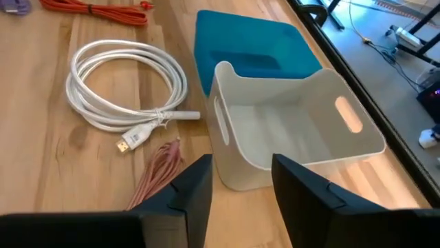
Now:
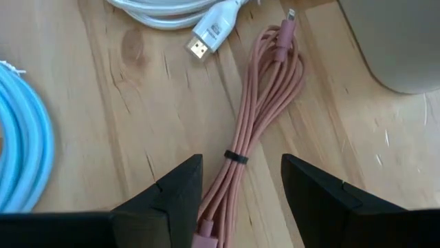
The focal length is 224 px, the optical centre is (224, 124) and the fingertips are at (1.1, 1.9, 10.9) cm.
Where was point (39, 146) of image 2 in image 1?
out of view
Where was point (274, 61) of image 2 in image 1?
[165, 161]
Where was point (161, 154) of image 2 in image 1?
[75, 209]
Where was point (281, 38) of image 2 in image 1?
[170, 150]
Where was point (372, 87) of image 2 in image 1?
[220, 187]
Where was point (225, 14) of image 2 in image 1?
[143, 130]
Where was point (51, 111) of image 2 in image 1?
out of view
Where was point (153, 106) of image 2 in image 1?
[80, 176]
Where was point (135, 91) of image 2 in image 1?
[69, 164]
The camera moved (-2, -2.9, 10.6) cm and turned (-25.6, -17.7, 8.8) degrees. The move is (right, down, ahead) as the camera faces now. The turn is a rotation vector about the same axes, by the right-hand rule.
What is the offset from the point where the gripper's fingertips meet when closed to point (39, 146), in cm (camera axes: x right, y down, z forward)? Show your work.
Same point in image 1: out of view, so can't triangulate
Depth ≈ 13.3 cm
Right of the camera ≈ -11.2 cm
Down from the camera ≈ 1.3 cm
Offset = (right, down, depth) − fingertips = (-11.2, 1.3, 13.3) − (1.1, 1.9, 10.9) = (-12.3, -0.6, 2.4) cm
Would the fingertips close on that exact spot? no
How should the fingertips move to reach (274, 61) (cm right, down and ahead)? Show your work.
Same point in image 1: (165, 161)
Lens distortion: small
With the camera's turn undone = (165, 161) rotated by (25.6, 17.7, -8.8) degrees = (234, 62)
Parallax in x = 234 − 274 = -40 px
Pixels from centre = 234 − 224 = 10 px
Depth = (focal length × move right − pixels from centre × move ahead) / parallax = (224 × (-2) − 10 × 10.6) / (-40) = (-448 − 106) / (-40) = -554 / (-40) = 13.8 cm
Right of the camera = (x − centre x) × depth / focal length = (274 − 224) × 13.8 / 224 = 3.1 cm
Down from the camera = (y − centre y) × depth / focal length = (61 − 124) × 13.8 / 224 = -3.9 cm
Offset = (right, down, depth) − fingertips = (3.1, -3.9, 13.8) − (1.1, 1.9, 10.9) = (2.0, -5.8, 2.9) cm
Would the fingertips close on that exact spot? no
